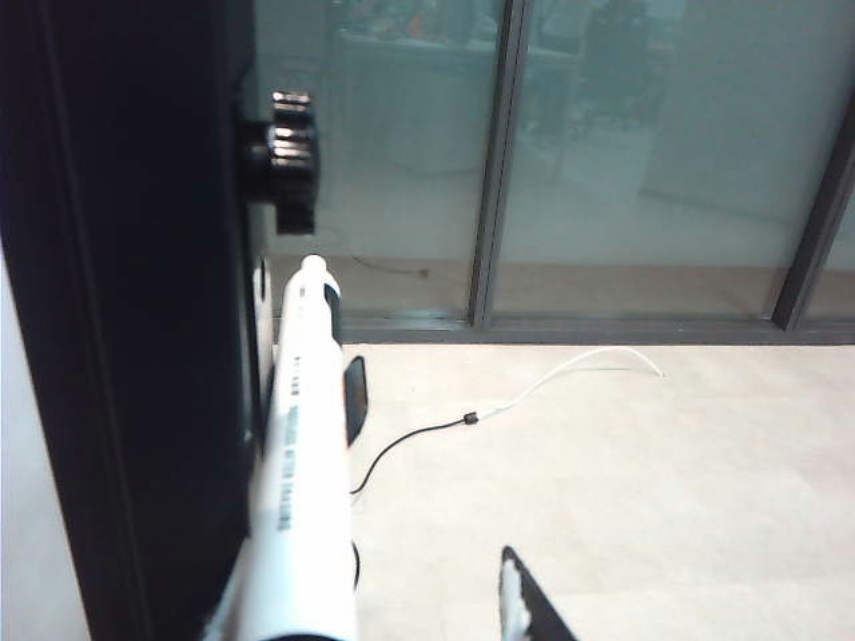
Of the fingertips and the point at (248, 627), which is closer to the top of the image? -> the fingertips
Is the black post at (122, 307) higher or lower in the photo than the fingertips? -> higher
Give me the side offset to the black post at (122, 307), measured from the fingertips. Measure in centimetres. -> left: 4
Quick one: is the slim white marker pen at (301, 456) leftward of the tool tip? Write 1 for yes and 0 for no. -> 1
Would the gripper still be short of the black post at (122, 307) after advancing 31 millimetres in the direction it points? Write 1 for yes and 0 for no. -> 0
